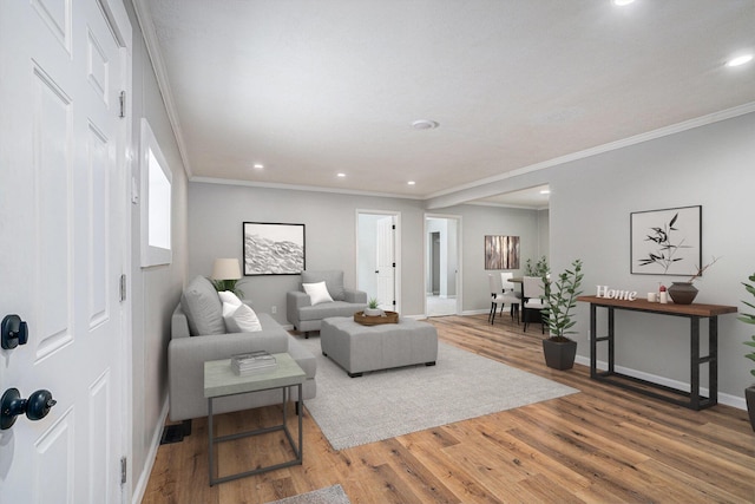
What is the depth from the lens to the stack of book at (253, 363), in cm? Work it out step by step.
Edge pixels: (230, 366), (276, 359)
Actual span across the view ~ 28.1 cm
Apparent span = sqrt((276 - 230)**2 + (366 - 359)**2) = 47 px
Focal length ~ 370 px
Distance from the camera = focal length * actual span / apparent span = 370 * 28.1 / 47 = 221.2 cm
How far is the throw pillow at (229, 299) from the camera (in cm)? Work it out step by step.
Edge pixels: (218, 295), (241, 300)
Actual span across the view ~ 23.3 cm
Apparent span = sqrt((241 - 218)**2 + (300 - 295)**2) = 24 px
Distance from the camera = focal length * actual span / apparent span = 370 * 23.3 / 24 = 359.2 cm
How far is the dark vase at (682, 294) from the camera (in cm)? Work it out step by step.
Edge pixels: (667, 292), (698, 292)
Actual span across the view ~ 26.5 cm
Apparent span = 698 - 667 = 31 px
Distance from the camera = focal length * actual span / apparent span = 370 * 26.5 / 31 = 316.3 cm
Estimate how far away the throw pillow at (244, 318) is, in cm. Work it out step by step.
Edge pixels: (223, 318), (258, 318)
Actual span across the view ~ 28.6 cm
Apparent span = 258 - 223 = 35 px
Distance from the camera = focal length * actual span / apparent span = 370 * 28.6 / 35 = 302.3 cm
